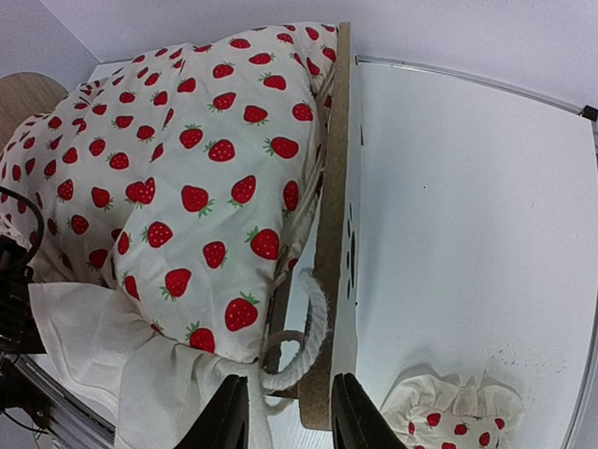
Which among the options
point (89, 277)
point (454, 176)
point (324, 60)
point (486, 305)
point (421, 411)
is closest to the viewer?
point (89, 277)

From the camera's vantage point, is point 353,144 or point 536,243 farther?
point 536,243

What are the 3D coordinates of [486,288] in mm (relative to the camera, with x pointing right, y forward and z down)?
(253, 362, 83)

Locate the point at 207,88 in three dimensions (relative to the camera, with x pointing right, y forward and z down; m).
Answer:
(-0.062, 0.217, -0.101)

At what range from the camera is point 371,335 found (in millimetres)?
379

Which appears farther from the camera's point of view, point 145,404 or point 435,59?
point 435,59

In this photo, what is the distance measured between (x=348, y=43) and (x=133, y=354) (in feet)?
0.992

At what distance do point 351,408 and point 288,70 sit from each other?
0.224 m

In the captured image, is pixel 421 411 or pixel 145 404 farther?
pixel 421 411

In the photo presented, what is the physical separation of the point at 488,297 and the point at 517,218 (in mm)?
121

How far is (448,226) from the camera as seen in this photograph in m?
0.394

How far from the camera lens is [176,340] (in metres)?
0.162

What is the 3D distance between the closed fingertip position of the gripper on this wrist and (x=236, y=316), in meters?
0.064

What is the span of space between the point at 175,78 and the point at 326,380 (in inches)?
10.51

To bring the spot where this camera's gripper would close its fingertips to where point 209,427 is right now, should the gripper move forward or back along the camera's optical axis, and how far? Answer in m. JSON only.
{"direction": "back", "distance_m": 0.029}

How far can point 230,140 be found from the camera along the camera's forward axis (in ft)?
0.630

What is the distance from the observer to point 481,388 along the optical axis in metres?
0.321

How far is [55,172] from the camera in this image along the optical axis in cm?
22.5

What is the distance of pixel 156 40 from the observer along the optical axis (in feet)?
1.905

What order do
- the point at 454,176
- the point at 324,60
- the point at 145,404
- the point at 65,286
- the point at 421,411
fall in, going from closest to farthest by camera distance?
the point at 145,404, the point at 65,286, the point at 324,60, the point at 421,411, the point at 454,176

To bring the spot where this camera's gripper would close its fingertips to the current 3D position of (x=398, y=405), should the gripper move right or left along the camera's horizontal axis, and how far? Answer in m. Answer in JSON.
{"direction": "right", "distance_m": 0.130}

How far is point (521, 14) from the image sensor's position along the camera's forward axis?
30.4 cm

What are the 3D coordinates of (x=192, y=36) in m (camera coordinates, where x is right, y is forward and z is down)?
(-0.202, 0.557, -0.383)

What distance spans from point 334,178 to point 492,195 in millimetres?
337

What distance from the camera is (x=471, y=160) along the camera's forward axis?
0.410 m

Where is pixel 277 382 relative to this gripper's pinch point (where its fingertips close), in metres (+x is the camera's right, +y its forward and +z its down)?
(-0.006, 0.038, 0.018)

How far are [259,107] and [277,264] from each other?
0.348 feet
